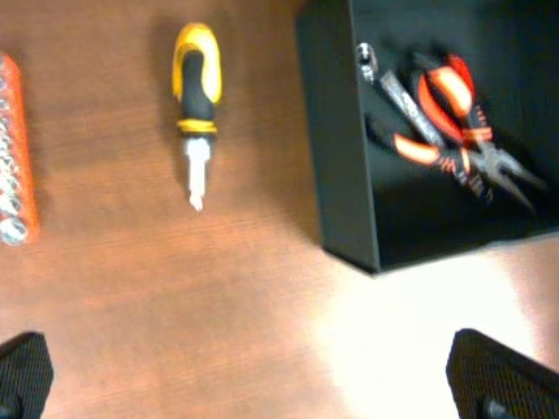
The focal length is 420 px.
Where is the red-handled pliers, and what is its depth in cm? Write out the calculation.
Location: (442, 81)
Endpoints: (421, 53), (521, 202)
Apparent span = √((521 − 421)² + (202 − 53)²) = 179 px
Physical span ≈ 14.7 cm
Distance from the camera = focal length × physical span ÷ apparent span = 420 × 14.7 ÷ 179 = 34.5 cm
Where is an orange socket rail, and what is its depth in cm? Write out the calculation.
Location: (18, 227)
Endpoints: (1, 52), (18, 243)
Apparent span = √((18 − 1)² + (243 − 52)²) = 192 px
Physical span ≈ 12.1 cm
Distance from the camera = focal length × physical span ÷ apparent span = 420 × 12.1 ÷ 192 = 26.5 cm
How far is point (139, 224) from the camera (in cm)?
30.4
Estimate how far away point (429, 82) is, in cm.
33.6
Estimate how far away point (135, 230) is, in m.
0.304
